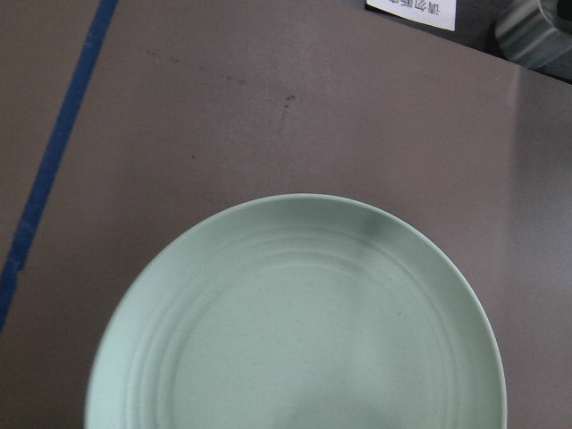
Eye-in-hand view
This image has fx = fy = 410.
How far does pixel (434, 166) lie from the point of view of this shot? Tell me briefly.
Roughly 29cm from the viewpoint.
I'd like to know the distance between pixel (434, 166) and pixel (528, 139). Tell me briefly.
Estimated: 8cm.
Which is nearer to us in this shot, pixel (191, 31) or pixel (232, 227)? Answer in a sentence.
It's pixel (232, 227).
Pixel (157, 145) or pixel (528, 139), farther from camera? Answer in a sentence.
I'd go with pixel (528, 139).
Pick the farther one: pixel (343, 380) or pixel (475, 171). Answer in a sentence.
Pixel (475, 171) lies farther out.
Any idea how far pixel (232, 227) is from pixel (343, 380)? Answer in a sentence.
That's roughly 11cm.
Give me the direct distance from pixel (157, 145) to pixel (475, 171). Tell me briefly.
Best guess: 22cm.
